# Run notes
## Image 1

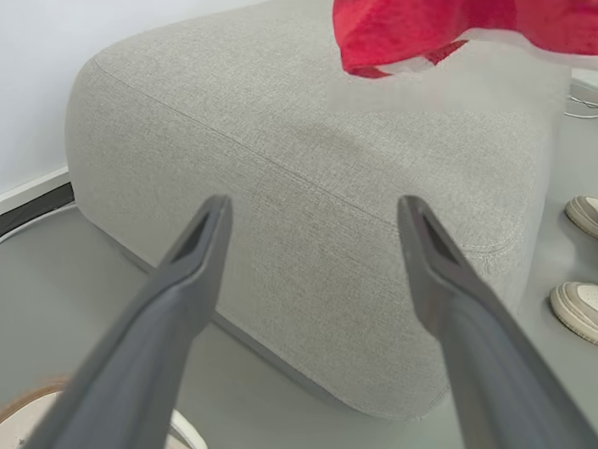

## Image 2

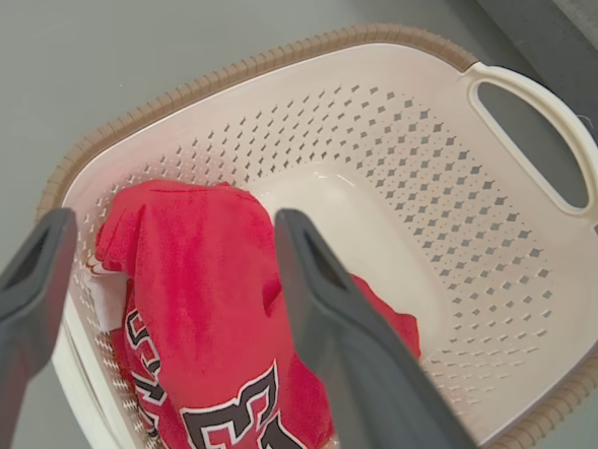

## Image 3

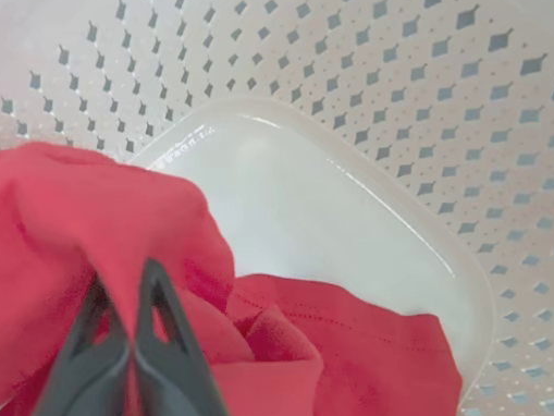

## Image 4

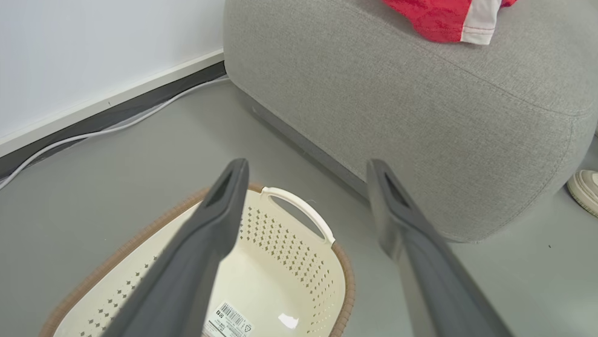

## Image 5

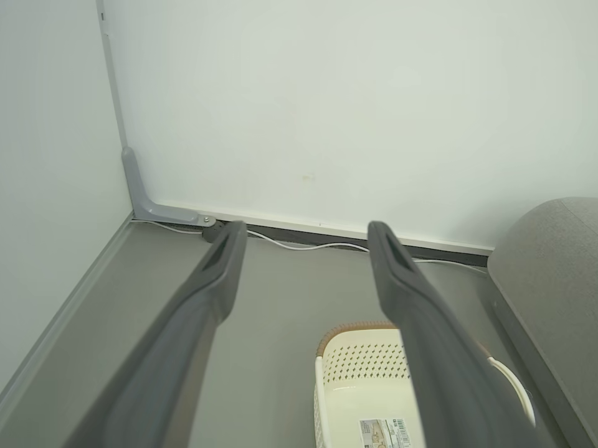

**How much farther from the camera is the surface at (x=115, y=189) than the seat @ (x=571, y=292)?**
The front-to-back separation from the seat @ (x=571, y=292) back to the surface at (x=115, y=189) is 0.109 m.

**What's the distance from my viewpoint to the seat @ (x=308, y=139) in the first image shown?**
The z-distance from the camera to the seat @ (x=308, y=139) in the first image shown is 0.366 m.

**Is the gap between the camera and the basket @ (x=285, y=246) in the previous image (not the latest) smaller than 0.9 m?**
yes

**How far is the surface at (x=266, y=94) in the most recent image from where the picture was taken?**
The z-distance from the camera to the surface at (x=266, y=94) in the most recent image is 0.557 m.

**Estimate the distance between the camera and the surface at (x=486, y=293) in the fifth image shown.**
The surface at (x=486, y=293) in the fifth image shown is at a depth of 0.737 m.

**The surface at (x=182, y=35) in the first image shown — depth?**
The surface at (x=182, y=35) in the first image shown lies at roughly 0.461 m from the camera.

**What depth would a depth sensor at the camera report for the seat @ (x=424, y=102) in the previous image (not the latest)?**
The distance from the camera to the seat @ (x=424, y=102) in the previous image (not the latest) is 0.317 m.

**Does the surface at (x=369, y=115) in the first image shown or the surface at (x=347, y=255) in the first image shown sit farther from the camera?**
Of the surface at (x=369, y=115) in the first image shown and the surface at (x=347, y=255) in the first image shown, the one with the larger depth is the surface at (x=369, y=115) in the first image shown.

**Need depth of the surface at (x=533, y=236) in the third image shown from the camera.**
The distance from the camera to the surface at (x=533, y=236) in the third image shown is 0.225 m.

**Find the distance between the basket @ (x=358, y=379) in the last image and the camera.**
Looking through the camera, the basket @ (x=358, y=379) in the last image is about 0.518 m away.

